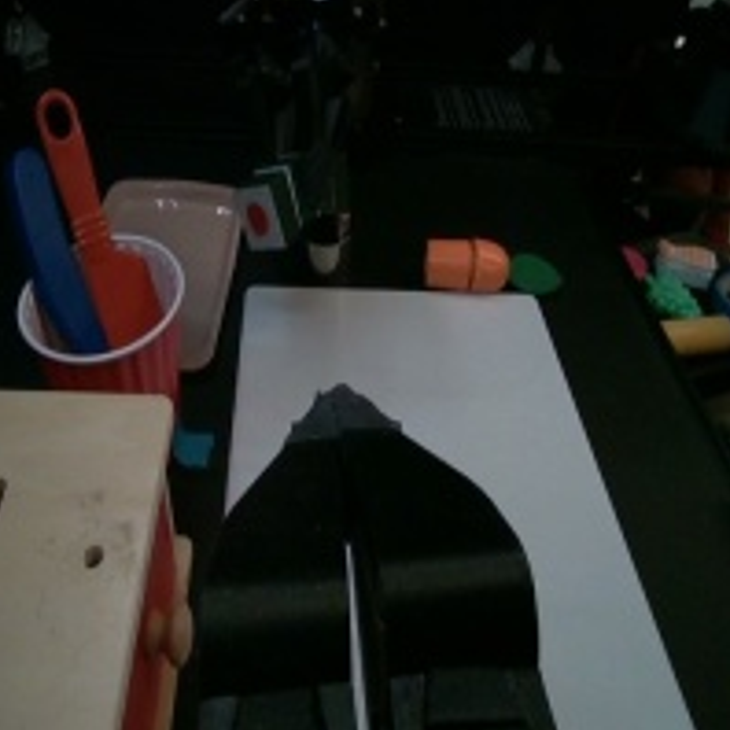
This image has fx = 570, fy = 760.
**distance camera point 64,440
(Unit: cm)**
26.9 cm

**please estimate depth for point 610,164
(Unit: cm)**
72.8 cm

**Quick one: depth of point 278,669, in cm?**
7.3 cm

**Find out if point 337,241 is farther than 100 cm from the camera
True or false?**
false

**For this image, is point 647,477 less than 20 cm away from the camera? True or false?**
false

